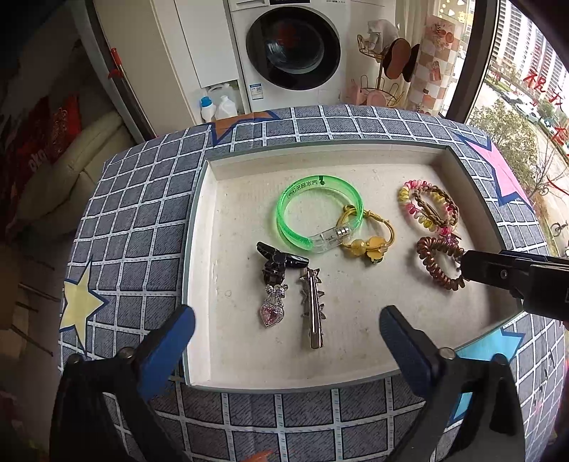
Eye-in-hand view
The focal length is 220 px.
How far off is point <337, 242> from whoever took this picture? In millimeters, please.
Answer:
Looks like 178 mm.
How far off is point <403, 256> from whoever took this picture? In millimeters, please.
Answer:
Looks like 174 mm.
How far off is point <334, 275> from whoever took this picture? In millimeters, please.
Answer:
Looks like 172 mm.
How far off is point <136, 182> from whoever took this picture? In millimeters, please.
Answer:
Looks like 257 mm.
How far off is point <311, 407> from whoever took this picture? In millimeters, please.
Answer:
Looks like 130 mm.
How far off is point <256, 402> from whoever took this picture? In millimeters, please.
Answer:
Looks like 135 mm.
